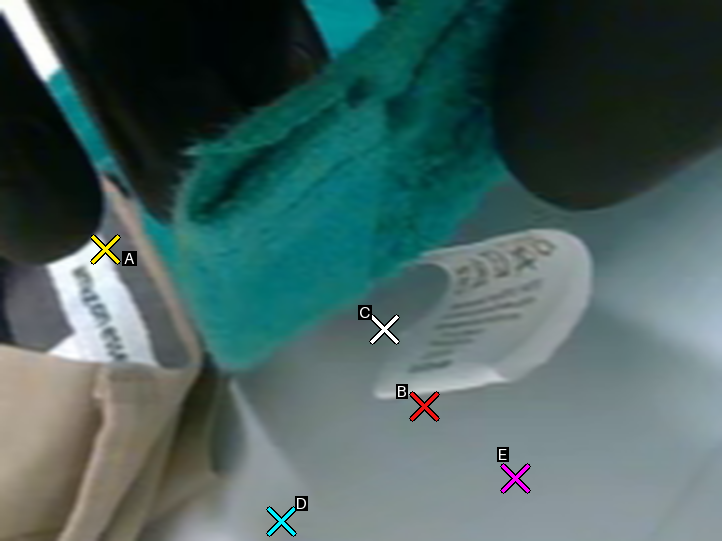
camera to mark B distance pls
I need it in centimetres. about 20.1 centimeters
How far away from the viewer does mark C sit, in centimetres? about 22.0 centimeters
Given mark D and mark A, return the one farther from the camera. mark A
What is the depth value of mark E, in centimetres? about 17.9 centimeters
